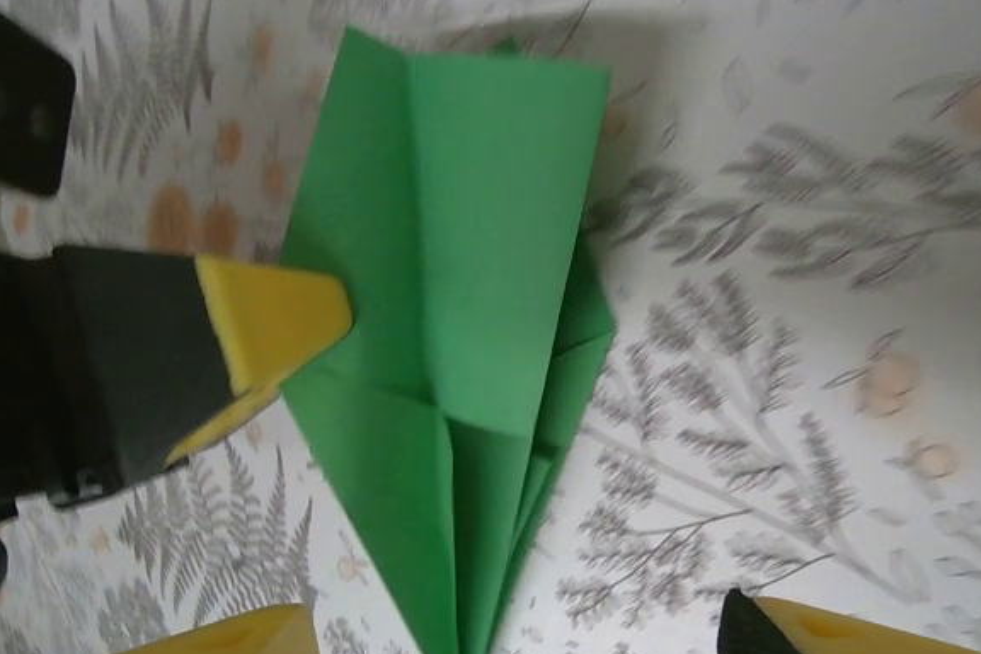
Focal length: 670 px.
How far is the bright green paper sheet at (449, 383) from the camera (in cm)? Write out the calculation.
True span ≈ 7.9 cm
Opposite edges: (312, 363), (585, 403)
Span in the image = √((585 - 312)² + (403 - 363)²) = 276 px
Distance from the camera = focal length × true span / span in the image = 670 × 7.9 / 276 = 19.2 cm
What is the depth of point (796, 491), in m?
0.159
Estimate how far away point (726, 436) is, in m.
0.168
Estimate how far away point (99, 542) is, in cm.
35.5
